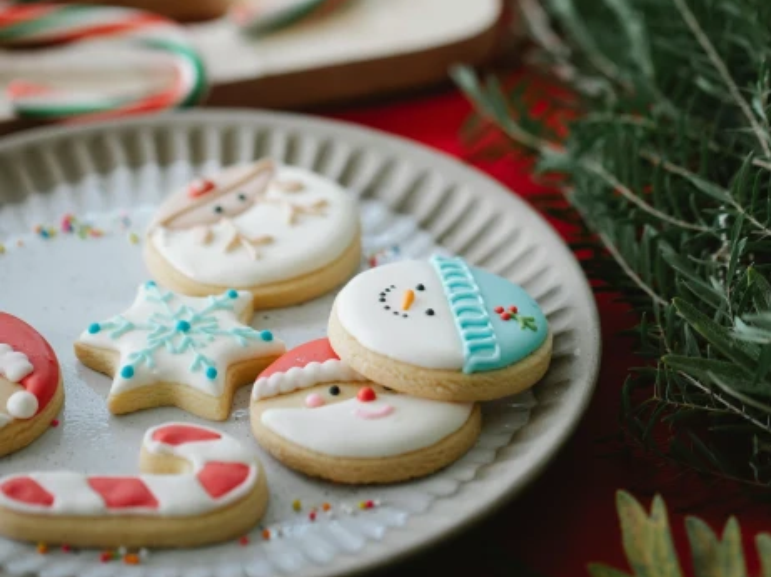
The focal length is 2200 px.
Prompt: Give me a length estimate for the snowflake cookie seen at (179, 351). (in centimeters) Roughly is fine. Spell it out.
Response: Four centimetres

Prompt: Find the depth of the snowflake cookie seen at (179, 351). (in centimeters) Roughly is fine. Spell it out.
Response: Forty-four centimetres

